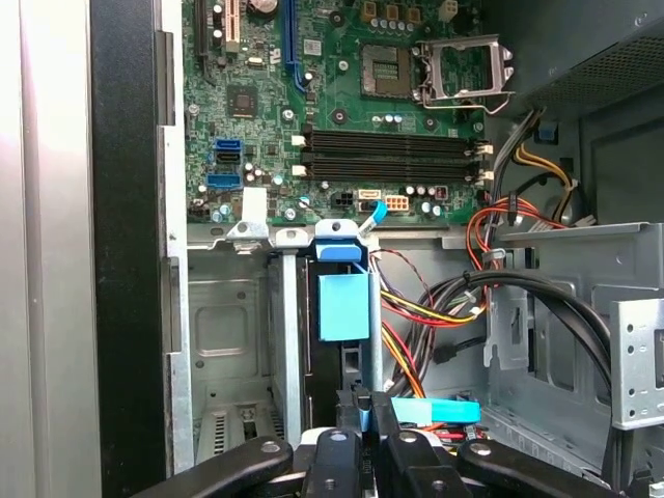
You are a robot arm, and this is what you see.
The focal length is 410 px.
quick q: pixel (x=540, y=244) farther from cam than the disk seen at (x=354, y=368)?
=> Yes.
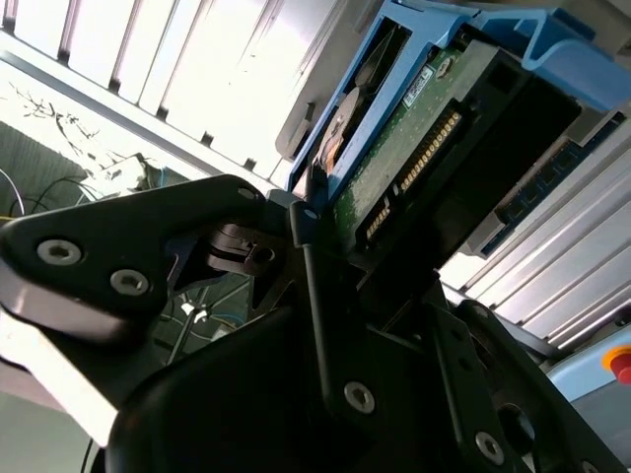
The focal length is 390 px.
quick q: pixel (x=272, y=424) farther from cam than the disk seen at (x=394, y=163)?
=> No.
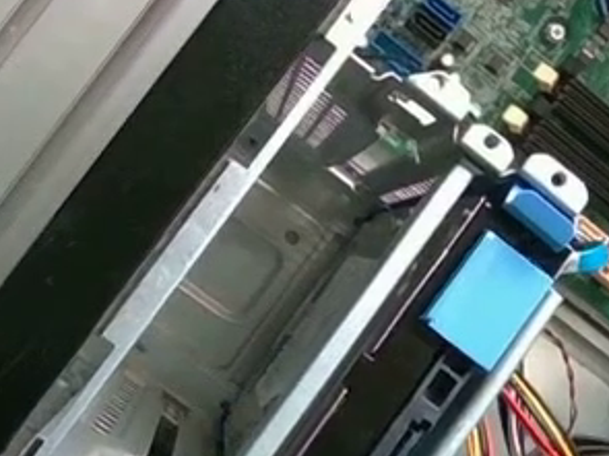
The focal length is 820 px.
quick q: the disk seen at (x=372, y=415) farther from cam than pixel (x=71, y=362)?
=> Yes.
